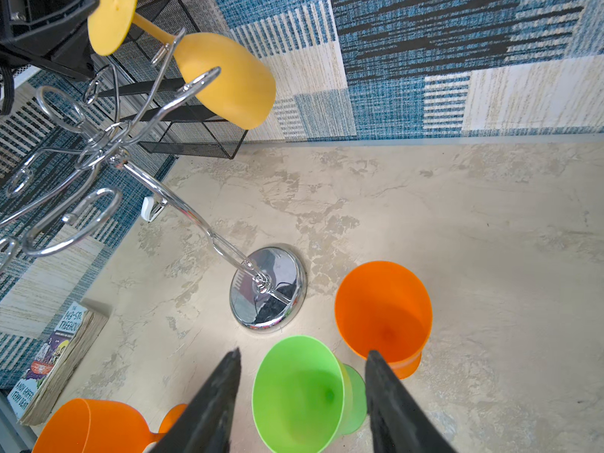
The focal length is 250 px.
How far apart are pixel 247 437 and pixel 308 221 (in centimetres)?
33.5

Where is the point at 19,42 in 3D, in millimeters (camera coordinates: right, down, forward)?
(-235, -144, 210)

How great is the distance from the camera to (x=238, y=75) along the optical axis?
274 mm

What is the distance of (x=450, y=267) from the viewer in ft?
1.233

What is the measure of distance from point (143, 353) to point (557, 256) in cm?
68.9

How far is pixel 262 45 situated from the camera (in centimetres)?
50.6

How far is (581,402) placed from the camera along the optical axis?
0.878ft

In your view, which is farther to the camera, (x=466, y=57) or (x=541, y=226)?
(x=466, y=57)

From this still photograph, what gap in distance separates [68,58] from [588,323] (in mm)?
613

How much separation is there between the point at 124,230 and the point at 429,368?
34.02 inches

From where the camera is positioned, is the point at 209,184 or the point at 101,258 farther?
the point at 101,258

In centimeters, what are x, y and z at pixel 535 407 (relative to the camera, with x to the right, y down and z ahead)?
(25.2, 18.3, 27.7)

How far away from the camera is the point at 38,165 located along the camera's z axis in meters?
0.605

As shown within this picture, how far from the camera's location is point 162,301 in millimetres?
543

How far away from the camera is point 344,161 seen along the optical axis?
0.557 meters

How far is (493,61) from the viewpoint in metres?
0.394

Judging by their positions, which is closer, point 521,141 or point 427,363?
point 427,363

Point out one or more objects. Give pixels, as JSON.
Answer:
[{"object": "green glass", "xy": [297, 395]}]
